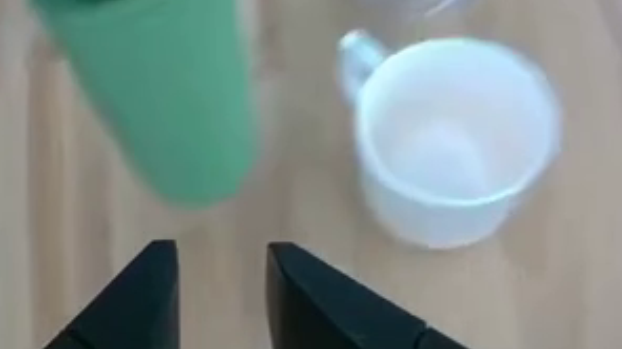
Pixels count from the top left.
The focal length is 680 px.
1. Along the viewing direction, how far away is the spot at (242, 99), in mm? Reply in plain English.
Looking through the camera, the spot at (242, 99) is about 303 mm away.
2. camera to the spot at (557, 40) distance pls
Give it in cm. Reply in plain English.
Seen from the camera, the spot at (557, 40) lies at a depth of 44.9 cm.
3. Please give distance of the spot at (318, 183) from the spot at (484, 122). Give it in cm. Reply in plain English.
Going straight from the spot at (318, 183) to the spot at (484, 122) covers 10.7 cm.
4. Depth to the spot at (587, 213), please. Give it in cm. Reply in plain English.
The spot at (587, 213) sits 40.7 cm from the camera.
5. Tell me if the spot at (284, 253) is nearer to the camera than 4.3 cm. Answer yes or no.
no
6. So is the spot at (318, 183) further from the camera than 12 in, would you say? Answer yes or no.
yes
